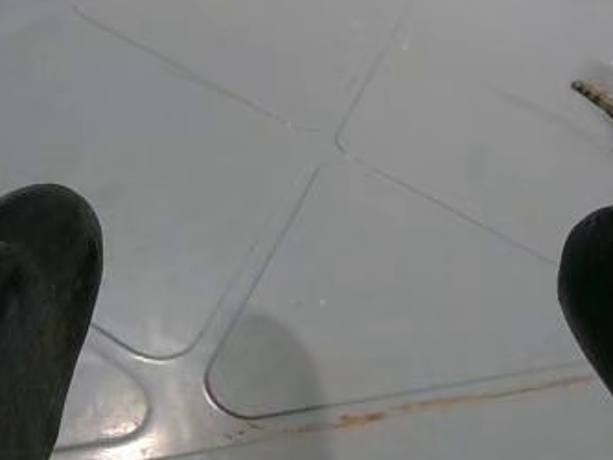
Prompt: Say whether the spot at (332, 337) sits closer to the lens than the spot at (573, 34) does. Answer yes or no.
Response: Yes

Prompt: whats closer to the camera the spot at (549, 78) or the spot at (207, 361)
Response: spot at (207, 361)

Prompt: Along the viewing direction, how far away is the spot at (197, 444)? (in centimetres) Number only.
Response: 13.8

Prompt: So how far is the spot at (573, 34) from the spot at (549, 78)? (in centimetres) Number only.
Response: 8.3

